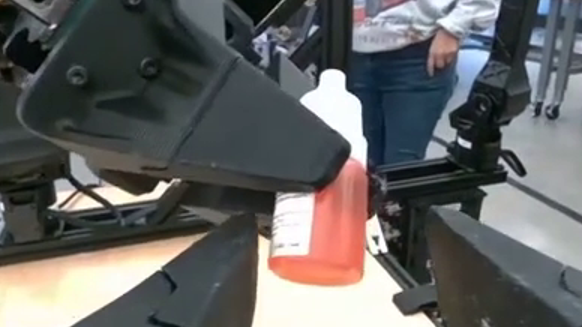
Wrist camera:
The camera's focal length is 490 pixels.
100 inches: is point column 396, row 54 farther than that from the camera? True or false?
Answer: false
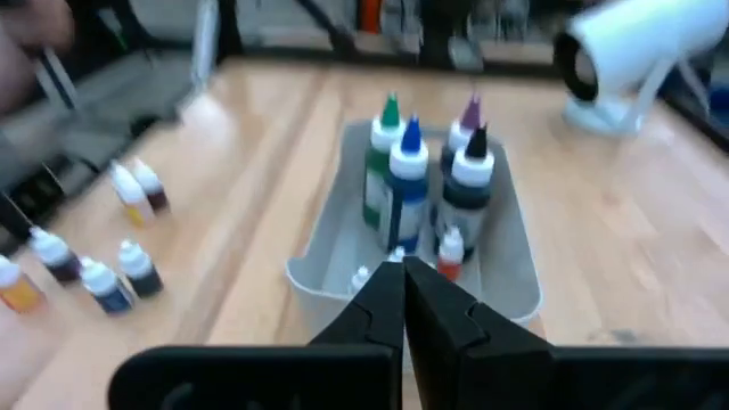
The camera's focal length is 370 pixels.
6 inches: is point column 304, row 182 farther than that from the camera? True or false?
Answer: true
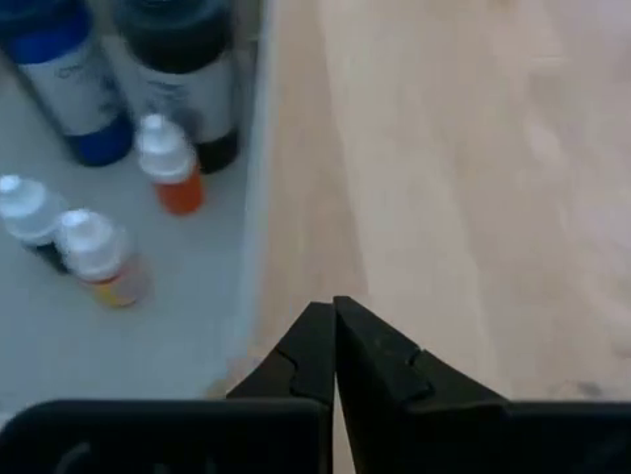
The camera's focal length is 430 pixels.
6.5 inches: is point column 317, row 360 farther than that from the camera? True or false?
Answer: false
